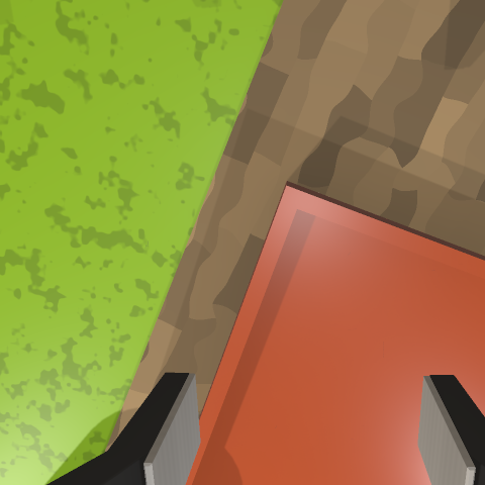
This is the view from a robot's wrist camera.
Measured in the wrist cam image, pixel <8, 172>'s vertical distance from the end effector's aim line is 5.8 cm up.
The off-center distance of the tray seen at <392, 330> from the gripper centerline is 3.9 cm to the right.
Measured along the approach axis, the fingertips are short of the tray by 7.7 cm.
